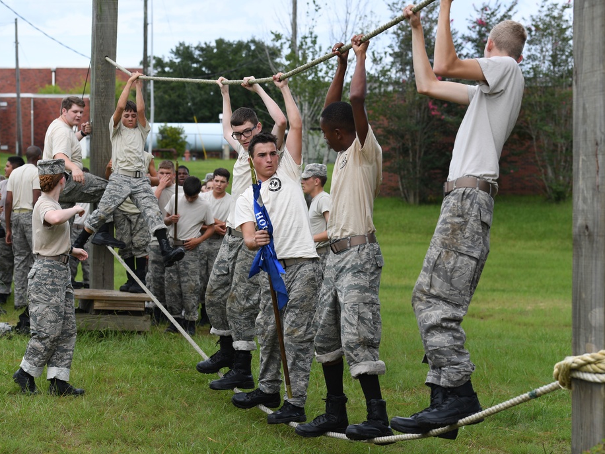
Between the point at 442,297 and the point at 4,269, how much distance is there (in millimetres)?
9307

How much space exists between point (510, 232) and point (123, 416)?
18527 millimetres

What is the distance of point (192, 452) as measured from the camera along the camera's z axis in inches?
209

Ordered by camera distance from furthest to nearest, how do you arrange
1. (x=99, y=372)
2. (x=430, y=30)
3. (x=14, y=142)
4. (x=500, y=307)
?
(x=14, y=142) → (x=430, y=30) → (x=500, y=307) → (x=99, y=372)

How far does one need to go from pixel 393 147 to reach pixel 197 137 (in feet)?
79.9

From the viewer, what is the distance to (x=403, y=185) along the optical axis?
28.4 m

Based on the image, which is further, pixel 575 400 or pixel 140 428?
pixel 140 428

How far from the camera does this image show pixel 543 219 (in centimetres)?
2432

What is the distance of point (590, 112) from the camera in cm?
340

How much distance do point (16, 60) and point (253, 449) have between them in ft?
131

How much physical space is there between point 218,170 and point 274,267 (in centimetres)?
489

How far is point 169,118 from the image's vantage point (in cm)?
5505

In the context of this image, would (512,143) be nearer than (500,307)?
No

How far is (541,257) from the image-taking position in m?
18.8

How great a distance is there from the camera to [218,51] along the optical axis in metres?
56.7

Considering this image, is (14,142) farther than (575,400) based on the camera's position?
Yes

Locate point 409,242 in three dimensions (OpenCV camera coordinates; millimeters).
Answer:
(3044, 433, 21723)

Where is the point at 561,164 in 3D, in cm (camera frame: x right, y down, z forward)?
(896, -215, 2639)

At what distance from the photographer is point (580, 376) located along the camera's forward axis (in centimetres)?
340

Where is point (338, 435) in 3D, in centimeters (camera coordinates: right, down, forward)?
(23, 133, 486)

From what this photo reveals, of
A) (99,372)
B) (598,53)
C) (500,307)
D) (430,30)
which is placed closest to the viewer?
(598,53)

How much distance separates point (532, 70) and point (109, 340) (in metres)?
21.6

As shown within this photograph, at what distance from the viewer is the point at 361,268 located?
483 cm
